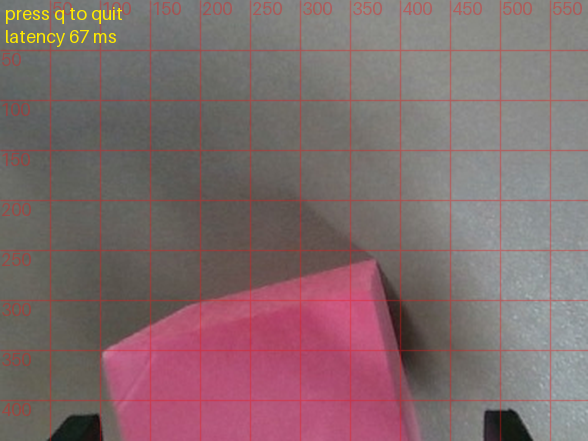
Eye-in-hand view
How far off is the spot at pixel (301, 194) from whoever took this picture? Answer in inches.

About 7.5 inches.

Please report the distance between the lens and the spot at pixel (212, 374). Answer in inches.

About 5.3 inches.

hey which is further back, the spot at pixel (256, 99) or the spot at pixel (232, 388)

The spot at pixel (256, 99).

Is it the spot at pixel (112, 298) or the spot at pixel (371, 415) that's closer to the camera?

The spot at pixel (371, 415).

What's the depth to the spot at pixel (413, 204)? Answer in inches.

About 7.4 inches.

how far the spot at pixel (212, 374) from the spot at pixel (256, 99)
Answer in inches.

About 3.5 inches.

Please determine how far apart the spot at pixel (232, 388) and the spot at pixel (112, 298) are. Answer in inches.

About 3.1 inches.

